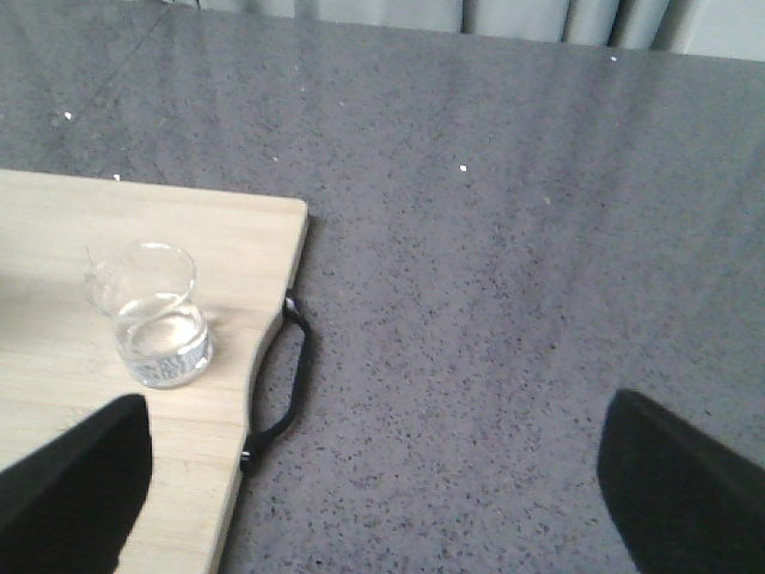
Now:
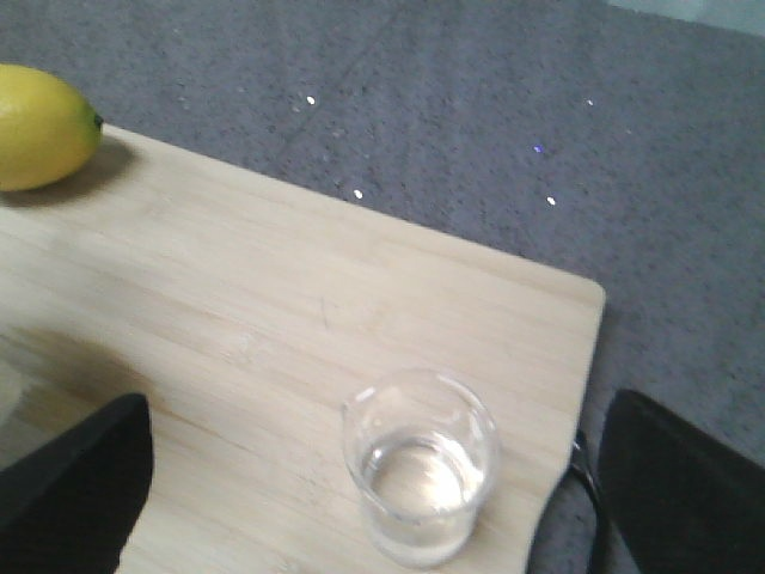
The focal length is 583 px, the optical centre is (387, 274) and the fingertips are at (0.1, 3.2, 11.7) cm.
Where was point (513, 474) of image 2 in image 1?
[244, 321]
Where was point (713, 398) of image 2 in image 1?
[386, 258]
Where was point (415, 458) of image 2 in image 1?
[163, 323]
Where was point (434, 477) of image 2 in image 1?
[177, 330]
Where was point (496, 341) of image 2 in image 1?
[228, 247]
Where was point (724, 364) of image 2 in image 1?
[395, 237]
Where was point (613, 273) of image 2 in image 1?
[321, 197]
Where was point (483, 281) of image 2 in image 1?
[217, 212]
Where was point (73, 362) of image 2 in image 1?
out of view
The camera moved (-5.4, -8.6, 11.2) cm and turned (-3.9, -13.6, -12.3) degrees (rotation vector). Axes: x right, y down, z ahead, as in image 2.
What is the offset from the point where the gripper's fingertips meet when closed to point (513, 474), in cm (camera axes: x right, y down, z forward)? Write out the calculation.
In image 1: (244, 321)
Lens distortion: small
Corrected for the turn = (244, 321) rotated by (3.9, 13.6, 12.3) degrees = (382, 265)
Shift in y = 265 - 474 = -209 px
Pixels from centre = 265 - 274 = -9 px
Depth = (focal length * move down - pixels from centre * move ahead) / shift = (583 * (-8.6) - (-9) * 11.2) / (-209) = (-5013.8 - (-100.8)) / (-209) = -4913 / (-209) = 23.5 cm
Right of the camera = (x - centre x) * depth / focal length = (513 - 387) * 23.5 / 583 = 5.1 cm
Down from the camera = (y - centre y) * depth / focal length = (474 - 274) * 23.5 / 583 = 8.1 cm
From the fingertips = (right, down, depth) - fingertips = (5.1, 8.1, 23.5) - (0.1, 3.2, 11.7) = (5.0, 4.9, 11.8) cm
Between the fingers? no
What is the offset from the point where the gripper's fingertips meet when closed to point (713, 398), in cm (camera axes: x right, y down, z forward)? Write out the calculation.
In image 1: (386, 258)
Lens distortion: small
Corrected for the turn = (386, 258) rotated by (3.9, 13.6, 12.3) degrees = (534, 233)
Shift in x = 534 - 713 = -179 px
Pixels from centre = 534 - 387 = 147 px
Depth = (focal length * move right - pixels from centre * move ahead) / shift = (583 * (-5.4) - 147 * 11.2) / (-179) = (-3148.2 - 1646.4) / (-179) = -4794.6 / (-179) = 26.8 cm
Right of the camera ~ 14.8 cm
Down from the camera ~ 5.6 cm
From the fingertips = (right, down, depth) - fingertips = (14.8, 5.6, 26.8) - (0.1, 3.2, 11.7) = (14.7, 2.4, 15.1) cm
Between the fingers? no
